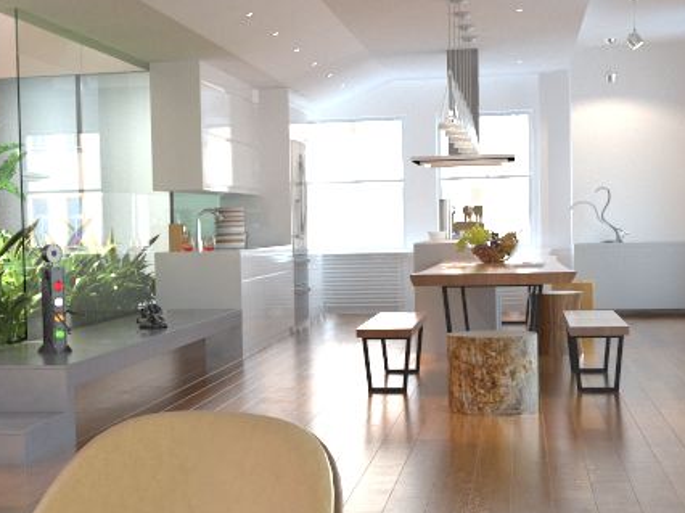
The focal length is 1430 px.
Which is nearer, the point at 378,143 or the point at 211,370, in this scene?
the point at 211,370

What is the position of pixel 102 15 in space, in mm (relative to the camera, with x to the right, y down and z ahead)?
(-1425, -1430, 8394)

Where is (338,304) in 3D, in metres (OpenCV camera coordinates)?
(-0.05, 0.53, 15.76)

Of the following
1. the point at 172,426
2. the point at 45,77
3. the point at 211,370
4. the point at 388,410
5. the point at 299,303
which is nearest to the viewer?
the point at 172,426

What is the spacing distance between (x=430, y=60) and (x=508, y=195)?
247 cm

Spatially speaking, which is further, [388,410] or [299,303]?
[299,303]

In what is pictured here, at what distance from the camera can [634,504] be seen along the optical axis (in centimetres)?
504

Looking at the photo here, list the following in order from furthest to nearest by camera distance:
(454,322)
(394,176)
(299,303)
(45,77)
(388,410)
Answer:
(394,176) → (299,303) → (454,322) → (45,77) → (388,410)

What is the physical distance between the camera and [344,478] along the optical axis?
558 cm

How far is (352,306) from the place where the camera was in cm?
1586

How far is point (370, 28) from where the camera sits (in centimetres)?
1136

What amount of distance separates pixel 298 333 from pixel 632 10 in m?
4.01

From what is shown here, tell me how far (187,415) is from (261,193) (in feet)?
37.3

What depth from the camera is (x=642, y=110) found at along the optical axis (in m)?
14.9

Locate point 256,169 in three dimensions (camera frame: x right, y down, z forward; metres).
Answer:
(-0.79, -0.80, 13.11)

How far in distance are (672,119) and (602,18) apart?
252 centimetres

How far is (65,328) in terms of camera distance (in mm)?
7238

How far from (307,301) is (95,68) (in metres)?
5.16

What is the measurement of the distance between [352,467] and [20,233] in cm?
324

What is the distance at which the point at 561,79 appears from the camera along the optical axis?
15.4 m

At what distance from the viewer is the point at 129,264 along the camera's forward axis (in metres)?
10.2

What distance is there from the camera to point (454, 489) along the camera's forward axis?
5333 mm
